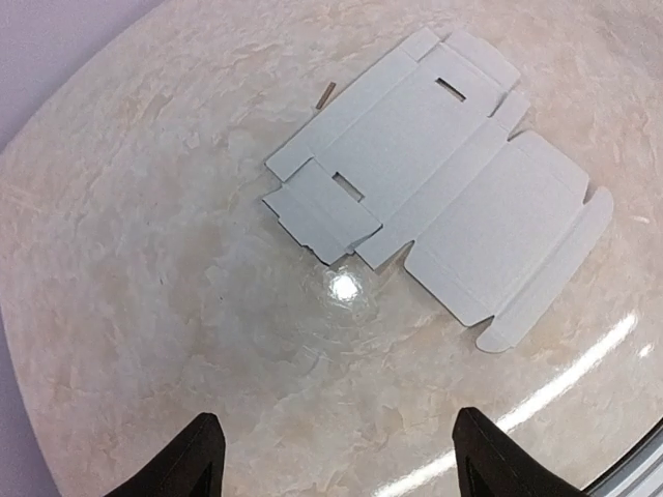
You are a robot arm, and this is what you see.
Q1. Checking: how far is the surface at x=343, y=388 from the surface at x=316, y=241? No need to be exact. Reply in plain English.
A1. A string stretched from the surface at x=343, y=388 to the surface at x=316, y=241 would measure 110 mm.

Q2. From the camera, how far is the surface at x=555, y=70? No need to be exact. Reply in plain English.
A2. The surface at x=555, y=70 sits 269 mm from the camera.

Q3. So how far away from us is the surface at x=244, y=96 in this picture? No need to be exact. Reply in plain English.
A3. Seen from the camera, the surface at x=244, y=96 lies at a depth of 317 mm.

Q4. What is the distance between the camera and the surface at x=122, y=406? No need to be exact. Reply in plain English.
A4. The depth of the surface at x=122, y=406 is 276 mm.

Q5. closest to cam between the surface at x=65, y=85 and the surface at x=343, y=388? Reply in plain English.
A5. Looking at the surface at x=65, y=85 and the surface at x=343, y=388, what sits nearer the lens is the surface at x=343, y=388.

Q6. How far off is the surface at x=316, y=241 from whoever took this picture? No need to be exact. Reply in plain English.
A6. The surface at x=316, y=241 sits 275 mm from the camera.

